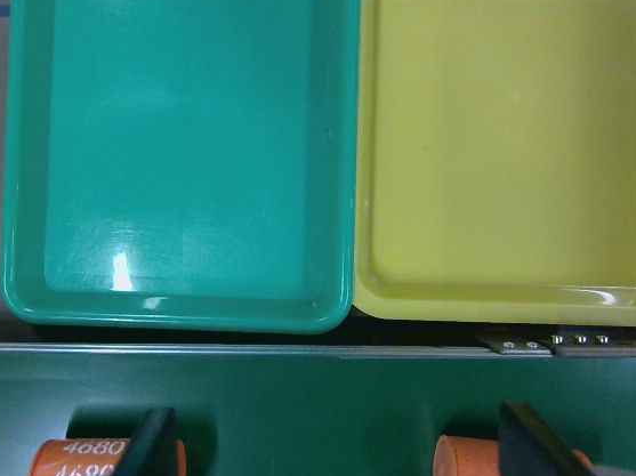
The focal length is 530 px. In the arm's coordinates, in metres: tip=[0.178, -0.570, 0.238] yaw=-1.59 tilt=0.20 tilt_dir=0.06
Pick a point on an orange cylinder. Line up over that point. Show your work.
Orange cylinder: pixel (65, 462)
Spot straight below the gripper: (318, 334)
Gap right in the image ≈ -0.145 m
Gap up in the image ≈ -0.062 m
Image right, in the arm's axes = (cos(yaw), sin(yaw)) = (cos(-1.59), sin(-1.59)) = (-0.019, -1.000)
Image up, in the arm's axes = (-sin(yaw), cos(yaw)) = (1.000, -0.019)
Move = gap right * image right + gap up * image up = -0.145 * (-0.019, -1.000) + (-0.062) * (1.000, -0.019) = (-0.059, 0.146) m
Goal = tip + move = (0.178, -0.570) + (-0.059, 0.146) = (0.119, -0.424) m
Distance to move = sqrt((-0.059)^2 + 0.146^2) = 0.157 m
Already lined up (within 0.02 m)? 0.157 >= 0.02, so no
